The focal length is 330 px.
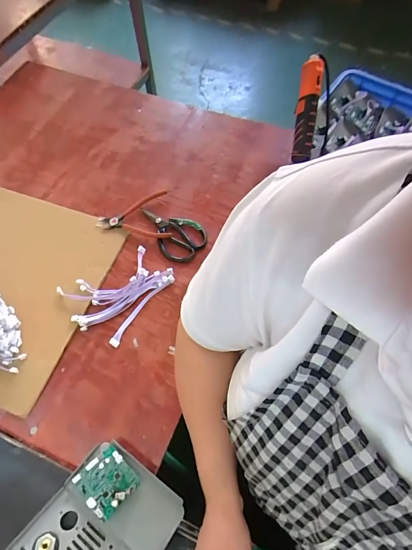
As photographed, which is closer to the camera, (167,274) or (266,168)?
(167,274)

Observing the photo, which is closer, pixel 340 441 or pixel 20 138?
pixel 340 441

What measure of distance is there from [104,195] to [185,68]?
5.629 feet

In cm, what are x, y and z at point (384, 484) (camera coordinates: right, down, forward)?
(10.5, 12.4, 19.7)

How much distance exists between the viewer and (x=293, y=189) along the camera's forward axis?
0.720 feet

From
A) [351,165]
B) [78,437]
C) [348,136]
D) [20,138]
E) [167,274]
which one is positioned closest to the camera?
[351,165]

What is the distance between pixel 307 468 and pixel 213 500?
0.501 feet

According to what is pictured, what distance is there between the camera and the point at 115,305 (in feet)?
2.002

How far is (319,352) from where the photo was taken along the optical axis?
214 millimetres

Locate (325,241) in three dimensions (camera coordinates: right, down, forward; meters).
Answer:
(0.072, -0.020, 0.201)

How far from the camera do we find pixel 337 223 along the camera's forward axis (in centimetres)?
19.6

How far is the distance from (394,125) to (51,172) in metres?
1.023

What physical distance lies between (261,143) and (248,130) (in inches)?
1.75

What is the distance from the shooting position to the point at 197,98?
2001 millimetres

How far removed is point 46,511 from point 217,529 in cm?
25.5

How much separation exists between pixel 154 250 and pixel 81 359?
0.790 feet

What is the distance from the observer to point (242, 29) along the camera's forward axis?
2116mm

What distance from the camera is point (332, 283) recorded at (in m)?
0.165

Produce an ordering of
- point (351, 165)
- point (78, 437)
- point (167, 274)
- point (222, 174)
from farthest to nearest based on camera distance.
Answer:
point (222, 174)
point (167, 274)
point (78, 437)
point (351, 165)

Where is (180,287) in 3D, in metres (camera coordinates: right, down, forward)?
(-0.048, 0.024, 0.632)

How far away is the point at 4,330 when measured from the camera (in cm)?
55.8

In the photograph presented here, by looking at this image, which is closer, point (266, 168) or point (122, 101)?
point (266, 168)

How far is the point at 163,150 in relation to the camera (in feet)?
2.568
